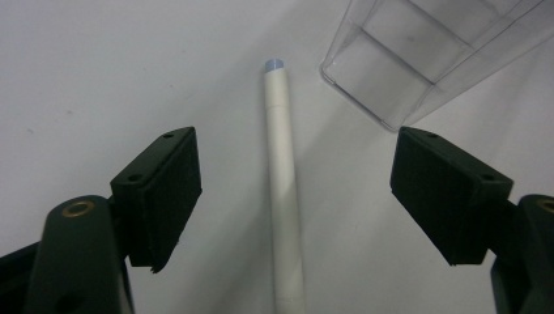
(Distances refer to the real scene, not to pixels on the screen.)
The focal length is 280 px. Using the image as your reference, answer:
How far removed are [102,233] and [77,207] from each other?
15 millimetres

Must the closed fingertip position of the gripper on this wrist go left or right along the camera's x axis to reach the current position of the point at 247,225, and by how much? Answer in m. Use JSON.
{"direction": "left", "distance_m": 0.024}

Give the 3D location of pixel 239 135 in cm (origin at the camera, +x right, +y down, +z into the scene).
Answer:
(-1.9, -1.1, 15.0)

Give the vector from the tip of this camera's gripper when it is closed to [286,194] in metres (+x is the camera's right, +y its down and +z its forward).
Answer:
(-0.005, 0.011, 0.020)

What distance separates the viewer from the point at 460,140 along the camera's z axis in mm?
162

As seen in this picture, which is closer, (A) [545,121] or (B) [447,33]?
(B) [447,33]

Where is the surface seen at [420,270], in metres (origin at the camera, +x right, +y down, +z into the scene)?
(0.072, 0.056, 0.140)

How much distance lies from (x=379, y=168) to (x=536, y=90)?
0.395ft

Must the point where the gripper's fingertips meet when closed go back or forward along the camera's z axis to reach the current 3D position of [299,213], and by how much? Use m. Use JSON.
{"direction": "forward", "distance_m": 0.030}

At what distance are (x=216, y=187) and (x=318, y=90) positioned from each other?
79mm

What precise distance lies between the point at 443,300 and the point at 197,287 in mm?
118

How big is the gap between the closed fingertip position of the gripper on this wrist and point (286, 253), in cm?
3.9

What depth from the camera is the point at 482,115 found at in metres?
0.168

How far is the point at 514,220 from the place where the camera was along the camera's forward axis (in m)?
0.065

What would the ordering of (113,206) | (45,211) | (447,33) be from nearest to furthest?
(113,206) < (447,33) < (45,211)

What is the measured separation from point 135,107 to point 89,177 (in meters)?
0.041

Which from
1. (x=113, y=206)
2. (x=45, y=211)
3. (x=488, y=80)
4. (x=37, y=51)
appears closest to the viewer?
(x=113, y=206)

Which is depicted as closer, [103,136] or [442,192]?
[442,192]

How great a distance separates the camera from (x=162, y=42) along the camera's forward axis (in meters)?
0.161

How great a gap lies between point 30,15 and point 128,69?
0.215 feet

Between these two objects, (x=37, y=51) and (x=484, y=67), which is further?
(x=37, y=51)

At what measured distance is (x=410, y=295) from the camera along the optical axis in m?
0.136

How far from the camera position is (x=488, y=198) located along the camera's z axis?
0.224 ft

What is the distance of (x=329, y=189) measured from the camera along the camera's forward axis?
0.147 meters

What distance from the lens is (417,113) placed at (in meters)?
0.146

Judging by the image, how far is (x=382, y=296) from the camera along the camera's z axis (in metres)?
0.134

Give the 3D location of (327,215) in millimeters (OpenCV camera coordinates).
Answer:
(26, 30, 143)
